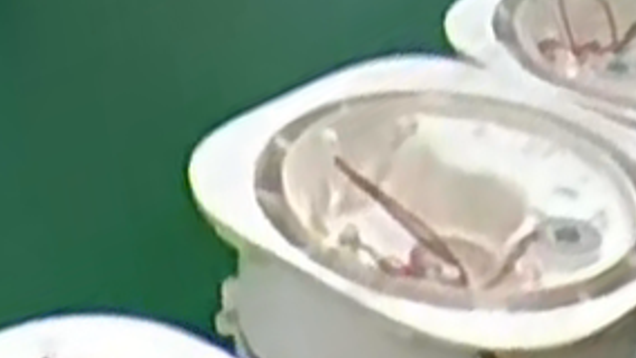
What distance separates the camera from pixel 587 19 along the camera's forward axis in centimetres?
61.3

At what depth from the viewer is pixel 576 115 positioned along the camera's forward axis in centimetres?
52.2

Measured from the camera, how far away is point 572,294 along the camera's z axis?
1.439ft

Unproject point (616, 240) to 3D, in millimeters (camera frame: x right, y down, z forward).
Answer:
(88, 18, 460)

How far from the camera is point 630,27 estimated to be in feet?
2.062

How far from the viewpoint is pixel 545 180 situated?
0.490m

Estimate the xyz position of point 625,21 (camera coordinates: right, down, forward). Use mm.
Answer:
(124, -64, 630)

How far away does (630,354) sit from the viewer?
0.470 metres

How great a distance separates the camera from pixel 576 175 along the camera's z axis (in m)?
0.492

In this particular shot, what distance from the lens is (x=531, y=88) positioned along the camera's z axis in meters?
0.533

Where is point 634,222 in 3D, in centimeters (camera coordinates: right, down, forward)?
(9.7, 1.3, 47.5)

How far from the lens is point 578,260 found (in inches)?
17.63
